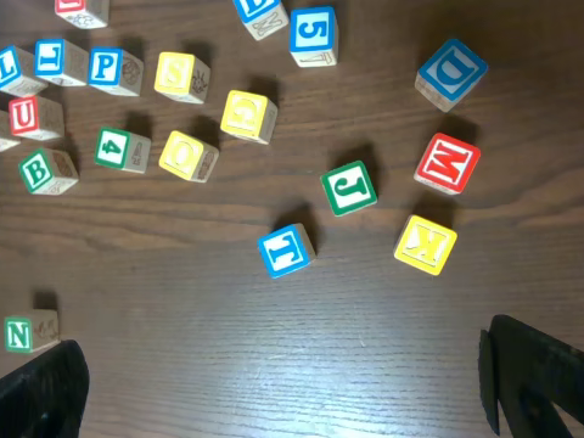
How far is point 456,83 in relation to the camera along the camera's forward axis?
25.0 centimetres

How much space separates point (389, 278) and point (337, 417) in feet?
0.37

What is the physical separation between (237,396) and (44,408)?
26.2cm

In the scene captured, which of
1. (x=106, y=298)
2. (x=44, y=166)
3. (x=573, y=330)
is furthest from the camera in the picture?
(x=106, y=298)

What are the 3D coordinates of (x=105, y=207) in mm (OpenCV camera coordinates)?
(-166, -10, 343)

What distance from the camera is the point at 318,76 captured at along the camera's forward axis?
30.0 centimetres

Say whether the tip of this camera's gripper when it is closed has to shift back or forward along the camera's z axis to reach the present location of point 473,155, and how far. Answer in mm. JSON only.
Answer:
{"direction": "forward", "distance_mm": 153}

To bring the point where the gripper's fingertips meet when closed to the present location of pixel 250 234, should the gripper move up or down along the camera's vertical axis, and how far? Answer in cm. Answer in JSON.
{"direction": "up", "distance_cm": 2.2}

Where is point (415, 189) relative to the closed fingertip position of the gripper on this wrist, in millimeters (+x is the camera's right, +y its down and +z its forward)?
(93, -56, 191)

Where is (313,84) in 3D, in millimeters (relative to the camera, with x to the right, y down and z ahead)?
(16, -102, 301)

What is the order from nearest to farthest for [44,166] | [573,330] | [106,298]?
[573,330]
[44,166]
[106,298]

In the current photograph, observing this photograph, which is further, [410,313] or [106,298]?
[106,298]

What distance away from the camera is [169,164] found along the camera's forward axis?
29.5cm

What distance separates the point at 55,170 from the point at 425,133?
0.30m

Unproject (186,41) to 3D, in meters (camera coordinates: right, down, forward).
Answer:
(-0.088, -0.148, 0.323)

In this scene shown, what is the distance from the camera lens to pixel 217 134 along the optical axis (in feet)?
1.04

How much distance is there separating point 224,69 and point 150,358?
0.25 metres

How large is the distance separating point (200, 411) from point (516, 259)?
26.9cm

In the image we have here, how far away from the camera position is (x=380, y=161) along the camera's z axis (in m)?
0.29

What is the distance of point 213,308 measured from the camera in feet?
1.05

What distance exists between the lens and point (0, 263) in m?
0.37

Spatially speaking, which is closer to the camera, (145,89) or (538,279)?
(538,279)

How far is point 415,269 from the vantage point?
0.939 feet

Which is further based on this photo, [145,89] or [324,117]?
[145,89]

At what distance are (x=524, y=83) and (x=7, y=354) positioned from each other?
1.637 feet

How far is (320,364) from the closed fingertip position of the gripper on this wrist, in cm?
22.2

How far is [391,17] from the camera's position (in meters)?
0.29
